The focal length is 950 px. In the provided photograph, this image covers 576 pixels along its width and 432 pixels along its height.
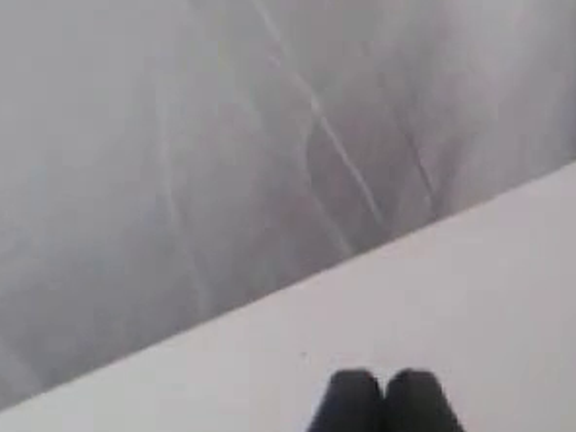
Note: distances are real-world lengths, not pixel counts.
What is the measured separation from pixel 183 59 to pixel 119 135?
0.071 metres

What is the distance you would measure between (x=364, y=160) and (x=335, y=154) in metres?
0.023

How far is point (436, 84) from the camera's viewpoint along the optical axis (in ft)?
2.187

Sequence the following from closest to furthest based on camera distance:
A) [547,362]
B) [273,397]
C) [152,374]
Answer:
[547,362] → [273,397] → [152,374]

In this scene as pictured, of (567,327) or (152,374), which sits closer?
(567,327)

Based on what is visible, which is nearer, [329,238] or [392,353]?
[392,353]

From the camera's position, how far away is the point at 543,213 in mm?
628

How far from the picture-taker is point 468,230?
2.127 ft

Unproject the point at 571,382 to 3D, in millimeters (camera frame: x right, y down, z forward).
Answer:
(150, 89, 502)

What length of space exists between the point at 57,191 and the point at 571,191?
355mm

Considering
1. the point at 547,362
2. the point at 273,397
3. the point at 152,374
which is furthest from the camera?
the point at 152,374

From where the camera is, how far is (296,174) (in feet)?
2.281

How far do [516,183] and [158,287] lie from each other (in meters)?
0.282

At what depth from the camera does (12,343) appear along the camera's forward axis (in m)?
0.748

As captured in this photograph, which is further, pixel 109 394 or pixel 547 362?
pixel 109 394

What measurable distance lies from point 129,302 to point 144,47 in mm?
205

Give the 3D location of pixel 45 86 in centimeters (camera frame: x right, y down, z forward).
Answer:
(-15.8, -8.5, 64.4)

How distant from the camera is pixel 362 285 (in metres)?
0.649

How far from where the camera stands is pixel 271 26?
2.081 feet

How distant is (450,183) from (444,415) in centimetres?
62.1

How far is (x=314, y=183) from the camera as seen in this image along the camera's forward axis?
700 millimetres

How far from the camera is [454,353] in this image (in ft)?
1.830

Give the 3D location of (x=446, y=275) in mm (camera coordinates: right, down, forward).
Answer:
(103, 39, 618)
